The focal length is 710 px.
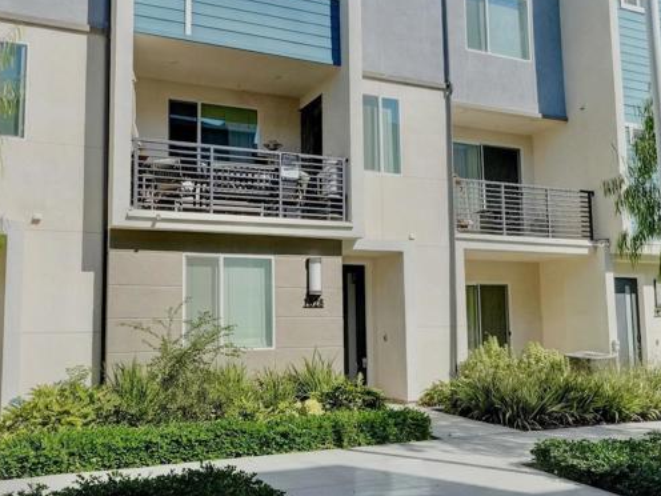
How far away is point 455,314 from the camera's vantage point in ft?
43.7

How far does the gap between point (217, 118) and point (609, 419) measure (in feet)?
26.1

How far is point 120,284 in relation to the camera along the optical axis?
32.8ft

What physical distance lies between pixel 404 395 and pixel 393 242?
2.65 meters

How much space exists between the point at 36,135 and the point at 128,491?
6155 millimetres

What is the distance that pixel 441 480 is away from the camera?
761 centimetres

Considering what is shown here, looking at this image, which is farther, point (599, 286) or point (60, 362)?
point (599, 286)

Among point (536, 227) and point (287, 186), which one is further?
point (536, 227)

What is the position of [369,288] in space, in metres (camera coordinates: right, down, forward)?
(0.68, 0.73, 13.53)

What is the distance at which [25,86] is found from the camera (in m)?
9.61

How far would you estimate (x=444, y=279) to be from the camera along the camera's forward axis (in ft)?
43.5

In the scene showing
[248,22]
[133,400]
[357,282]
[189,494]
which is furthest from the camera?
[357,282]

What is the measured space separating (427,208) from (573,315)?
14.7ft

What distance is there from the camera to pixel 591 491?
288 inches

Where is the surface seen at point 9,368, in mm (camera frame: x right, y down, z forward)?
(-4326, 1627, 9295)

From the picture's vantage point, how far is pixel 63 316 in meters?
9.75

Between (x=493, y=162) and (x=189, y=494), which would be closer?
(x=189, y=494)

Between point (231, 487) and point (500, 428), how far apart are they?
6.31 m

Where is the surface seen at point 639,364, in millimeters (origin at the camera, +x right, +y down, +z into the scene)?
(5835, 2178, 14703)

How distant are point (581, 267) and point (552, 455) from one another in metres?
8.07

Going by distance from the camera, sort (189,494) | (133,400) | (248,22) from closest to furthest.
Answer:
(189,494) < (133,400) < (248,22)

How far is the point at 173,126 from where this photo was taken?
1206 centimetres

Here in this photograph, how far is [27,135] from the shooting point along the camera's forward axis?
9579 mm
